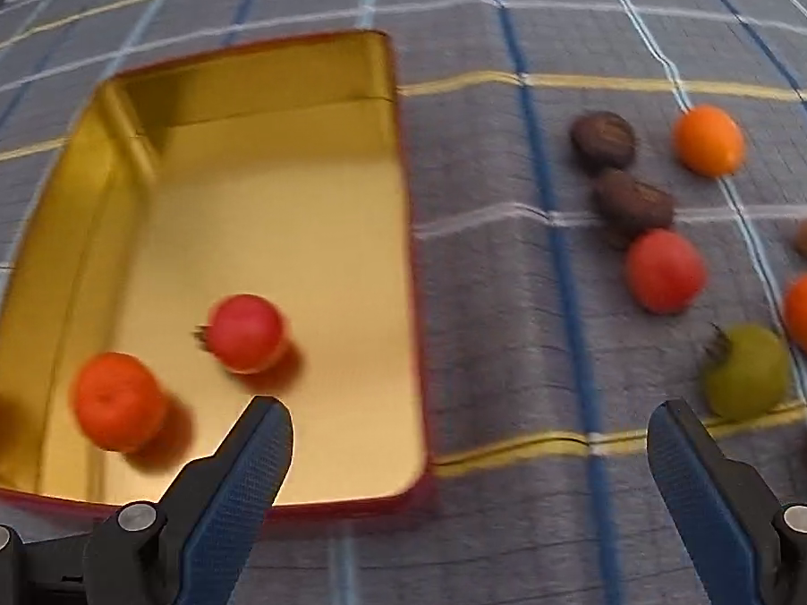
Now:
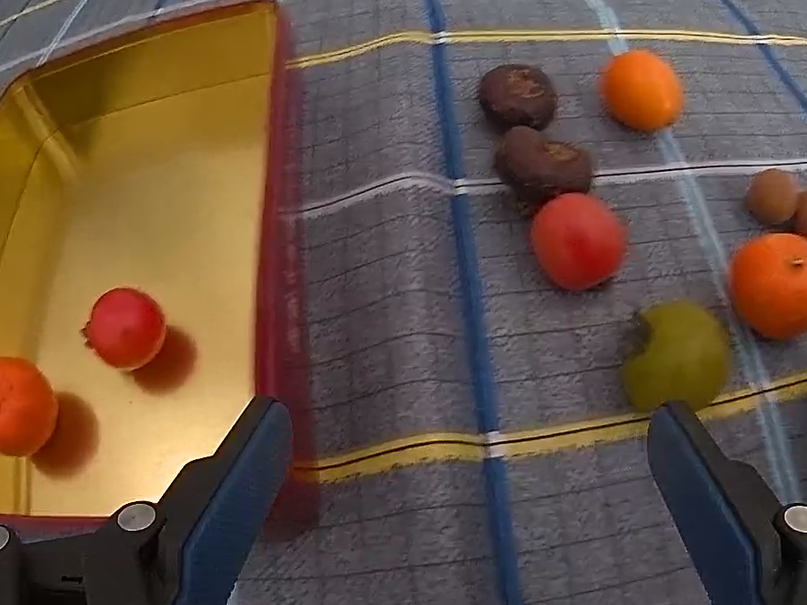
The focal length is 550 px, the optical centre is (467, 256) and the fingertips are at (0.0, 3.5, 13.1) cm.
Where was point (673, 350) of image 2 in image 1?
[745, 366]
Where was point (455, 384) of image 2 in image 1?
[565, 390]
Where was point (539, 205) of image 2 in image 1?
[630, 239]
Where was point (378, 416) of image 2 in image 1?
[499, 417]
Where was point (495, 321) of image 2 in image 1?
[593, 338]
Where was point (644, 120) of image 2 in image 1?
[711, 167]
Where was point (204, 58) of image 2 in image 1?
[307, 78]
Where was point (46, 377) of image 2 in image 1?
[154, 375]
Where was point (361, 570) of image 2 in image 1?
[485, 554]
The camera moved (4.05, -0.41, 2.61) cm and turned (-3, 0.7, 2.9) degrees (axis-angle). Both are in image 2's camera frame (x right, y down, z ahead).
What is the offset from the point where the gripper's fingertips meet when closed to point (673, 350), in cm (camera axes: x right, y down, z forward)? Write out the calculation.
Same point in image 1: (745, 366)
Lens distortion: too large to triangulate
Depth by eye ≈ 15.7 cm
Right of the camera ≈ 6.2 cm
Down from the camera ≈ 2.8 cm
Offset = (right, down, depth) - fingertips = (6.2, 2.8, 15.7) - (0.0, 3.5, 13.1) = (6.2, -0.7, 2.6) cm
Is that point where the fingertips would close? no
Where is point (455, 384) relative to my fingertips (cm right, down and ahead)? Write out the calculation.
Same point in image 1: (565, 390)
Lens distortion: small
With the camera's turn undone = (565, 390) rotated by (3, -0.7, -2.9) degrees = (563, 355)
Parallax in x = 563 - 455 = 108 px
Pixels from centre = 563 - 467 = 96 px
Depth = (focal length · move right - pixels from centre · move ahead) / parallax = (550 · 4.05 - 96 · 2.61) / 108 = (2227.5 - 250.56) / 108 = 1976.94 / 108 = 18.3 cm
Right of the camera = (x - centre x) · depth / focal length = (455 - 467) · 18.3 / 550 = -0.4 cm
Down from the camera = (y - centre y) · depth / focal length = (384 - 256) · 18.3 / 550 = 4.3 cm
Offset = (right, down, depth) - fingertips = (-0.4, 4.3, 18.3) - (0.0, 3.5, 13.1) = (-0.4, 0.8, 5.2) cm
Is that point where the fingertips would close? no
